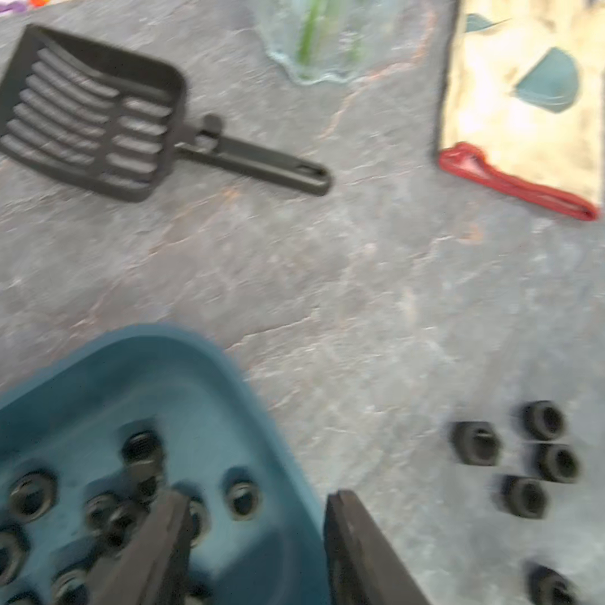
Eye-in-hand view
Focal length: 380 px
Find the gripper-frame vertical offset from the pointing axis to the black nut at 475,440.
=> Move the gripper 9.0 centimeters down.
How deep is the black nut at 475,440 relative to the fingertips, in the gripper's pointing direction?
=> 10.6 centimeters from the fingertips.
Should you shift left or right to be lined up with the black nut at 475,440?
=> Right, I think.
